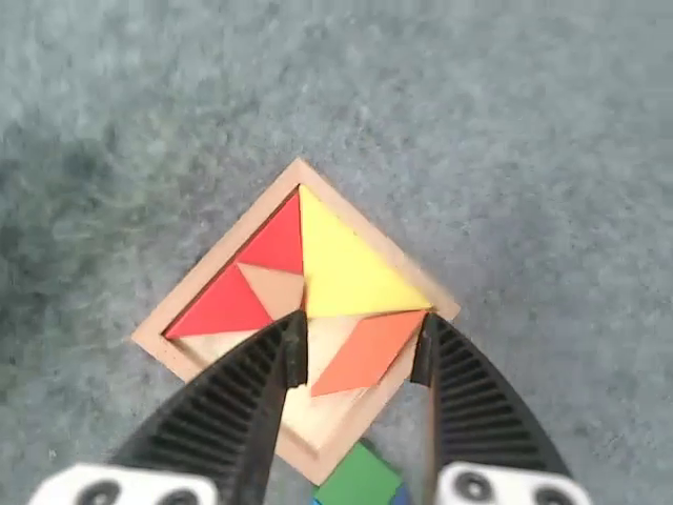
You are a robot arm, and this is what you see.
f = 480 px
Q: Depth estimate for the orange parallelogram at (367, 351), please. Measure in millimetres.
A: The depth is 259 mm.
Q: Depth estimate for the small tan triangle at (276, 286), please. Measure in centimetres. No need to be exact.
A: About 25 cm from the camera.
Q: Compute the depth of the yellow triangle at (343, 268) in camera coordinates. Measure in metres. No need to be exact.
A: Around 0.26 m.
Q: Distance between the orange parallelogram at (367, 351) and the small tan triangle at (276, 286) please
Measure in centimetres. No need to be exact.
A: Roughly 6 cm.
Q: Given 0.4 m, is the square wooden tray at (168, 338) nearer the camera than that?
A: yes
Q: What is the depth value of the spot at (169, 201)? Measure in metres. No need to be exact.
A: Around 0.25 m.
